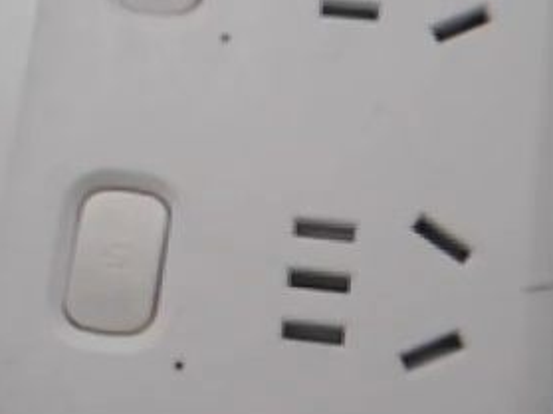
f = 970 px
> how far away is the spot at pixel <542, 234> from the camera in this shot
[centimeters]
Approx. 11.3 cm.
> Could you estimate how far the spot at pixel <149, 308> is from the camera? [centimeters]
Approx. 11.1 cm.
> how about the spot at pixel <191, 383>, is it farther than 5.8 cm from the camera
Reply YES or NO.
YES.
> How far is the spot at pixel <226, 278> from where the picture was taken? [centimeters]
Approx. 11.1 cm.
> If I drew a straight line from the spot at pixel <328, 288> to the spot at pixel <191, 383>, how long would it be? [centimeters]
Approx. 1.9 cm.
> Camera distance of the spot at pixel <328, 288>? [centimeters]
Approx. 11.1 cm.
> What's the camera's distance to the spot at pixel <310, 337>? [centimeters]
Approx. 10.9 cm.
